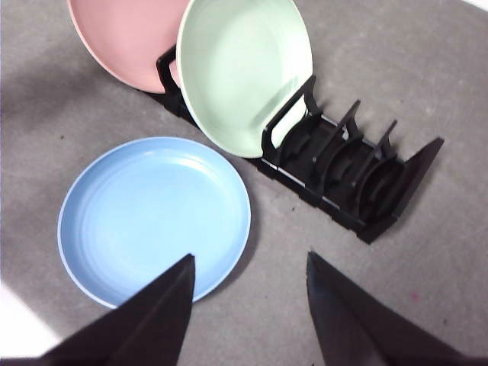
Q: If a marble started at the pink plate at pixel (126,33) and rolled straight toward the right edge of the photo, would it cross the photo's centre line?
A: yes
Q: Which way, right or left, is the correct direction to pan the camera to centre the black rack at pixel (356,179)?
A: right
